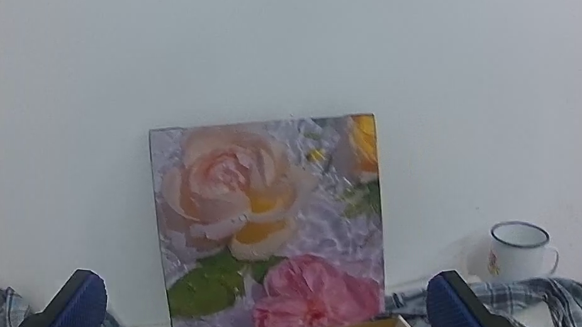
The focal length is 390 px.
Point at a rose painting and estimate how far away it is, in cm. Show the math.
Location: (268, 214)
Edges: (160, 240), (381, 224)
Apparent size = √((381 − 160)² + (240 − 224)²) = 222 px
Physical size ≈ 29.8 cm
Distance from the camera = focal length × physical size / apparent size = 390 × 29.8 / 222 = 52.4 cm
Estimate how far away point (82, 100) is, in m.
0.464
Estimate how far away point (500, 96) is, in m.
0.589
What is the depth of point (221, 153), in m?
0.490
